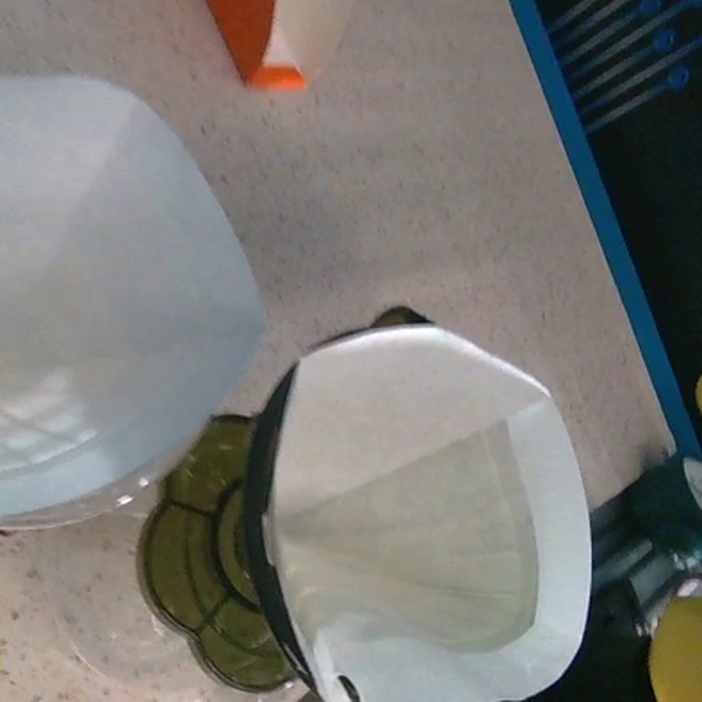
- pointing line of jaws within 3 centimeters of the coffee filter seen at <428, 521>
= nope
- pointing line of jaws within 4.8 centimeters of the green dripper seen at <202, 565>
= nope
- How far does the TCP still need to travel forward to reach the level of the green dripper seen at <202, 565>? (in centimeters) Roughly is fine. Just the number.
= 10
- Report the distance the coffee filter seen at <428, 521> lies ahead of the fingertips along the gripper's heading. (in centimeters) Roughly is fine. Just the number.
= 10
